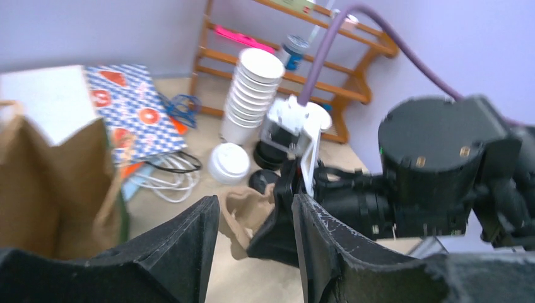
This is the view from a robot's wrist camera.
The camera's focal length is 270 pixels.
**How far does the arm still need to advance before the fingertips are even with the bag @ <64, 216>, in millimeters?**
135 millimeters

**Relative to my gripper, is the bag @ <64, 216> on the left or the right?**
left

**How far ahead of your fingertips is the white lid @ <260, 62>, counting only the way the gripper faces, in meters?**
0.395 meters

